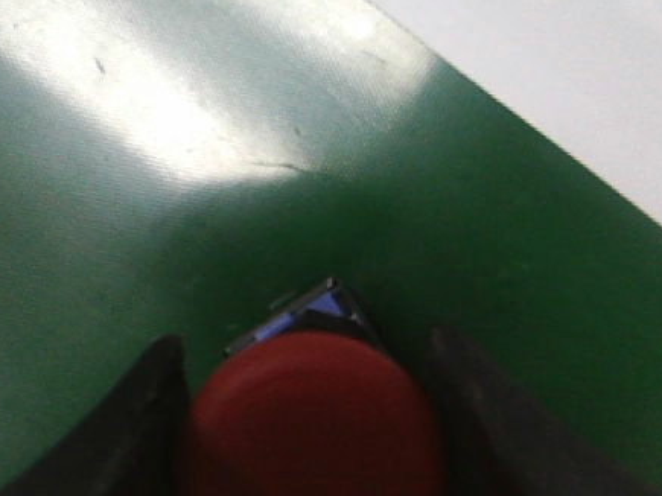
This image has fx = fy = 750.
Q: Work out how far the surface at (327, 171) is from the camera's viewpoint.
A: about 18.1 cm
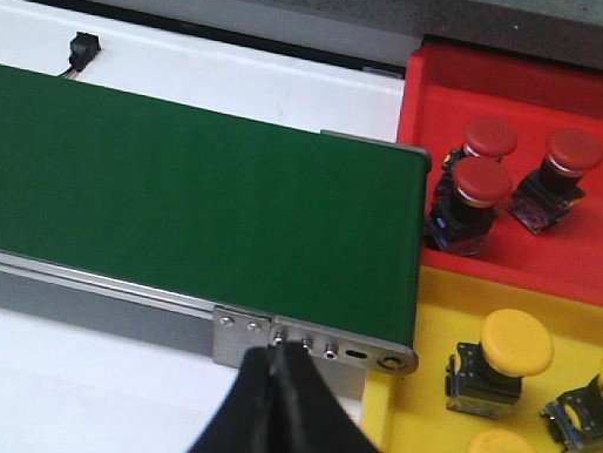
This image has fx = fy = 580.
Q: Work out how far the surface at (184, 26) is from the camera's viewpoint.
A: about 57.7 cm
